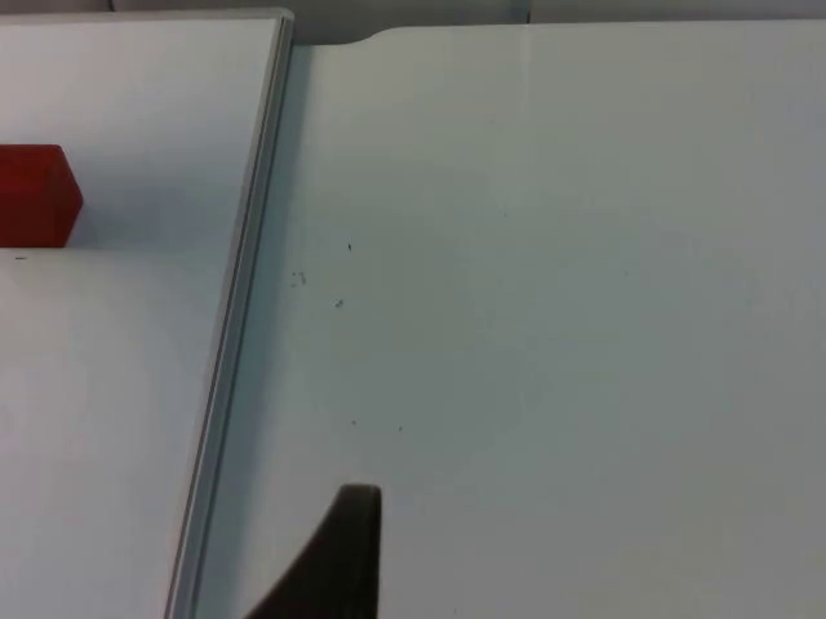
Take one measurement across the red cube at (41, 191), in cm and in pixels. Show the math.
Real size ≈ 6.6 cm
Opposite edges: (41, 146), (41, 246)
Apparent size = 246 - 146 = 100 px
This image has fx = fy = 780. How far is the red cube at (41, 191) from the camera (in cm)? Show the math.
Depth = focal length × real size / apparent size = 780 × 6.6 / 100 = 51.5 cm
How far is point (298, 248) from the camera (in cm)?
55.0
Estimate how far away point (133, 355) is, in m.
0.482
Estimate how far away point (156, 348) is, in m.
0.484
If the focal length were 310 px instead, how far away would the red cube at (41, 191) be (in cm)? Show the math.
Depth = focal length × real size / apparent size = 310 × 6.6 / 100 = 20.5 cm
